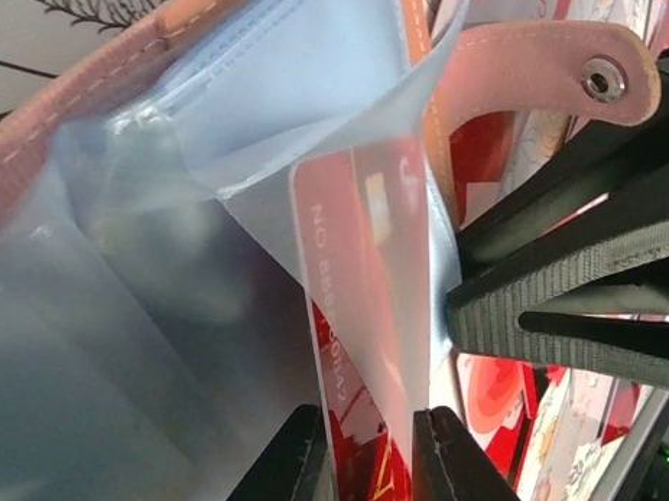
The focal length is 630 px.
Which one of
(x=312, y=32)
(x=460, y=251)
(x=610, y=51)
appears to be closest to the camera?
(x=312, y=32)

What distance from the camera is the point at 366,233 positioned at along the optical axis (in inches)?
4.09

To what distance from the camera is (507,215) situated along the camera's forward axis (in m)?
0.15

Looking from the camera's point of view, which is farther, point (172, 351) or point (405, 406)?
point (405, 406)

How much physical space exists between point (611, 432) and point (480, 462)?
0.37 m

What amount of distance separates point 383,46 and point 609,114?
0.05 meters

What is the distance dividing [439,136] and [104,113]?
90 mm

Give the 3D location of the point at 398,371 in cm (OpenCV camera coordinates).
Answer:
(1.2, 2.2, 11.4)

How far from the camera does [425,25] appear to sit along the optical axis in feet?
0.42

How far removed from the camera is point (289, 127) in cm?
9.5

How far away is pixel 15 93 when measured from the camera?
0.07 meters

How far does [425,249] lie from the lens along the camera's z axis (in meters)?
0.12

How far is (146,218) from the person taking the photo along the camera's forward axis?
0.269 ft

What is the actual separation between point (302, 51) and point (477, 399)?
141mm

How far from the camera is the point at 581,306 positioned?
0.522 ft

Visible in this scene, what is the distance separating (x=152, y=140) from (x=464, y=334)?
0.284 ft

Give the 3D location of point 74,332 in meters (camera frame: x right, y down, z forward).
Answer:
(-0.032, 0.010, 0.079)

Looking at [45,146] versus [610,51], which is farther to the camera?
[610,51]

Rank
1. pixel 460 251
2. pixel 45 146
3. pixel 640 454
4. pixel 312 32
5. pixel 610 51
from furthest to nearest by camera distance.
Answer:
pixel 640 454 → pixel 460 251 → pixel 610 51 → pixel 312 32 → pixel 45 146

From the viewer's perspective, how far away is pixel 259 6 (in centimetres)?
8.8

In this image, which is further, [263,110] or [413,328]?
[413,328]

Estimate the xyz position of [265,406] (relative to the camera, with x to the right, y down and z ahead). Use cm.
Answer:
(-1.1, 2.6, 10.6)

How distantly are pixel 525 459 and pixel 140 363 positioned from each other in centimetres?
22.3
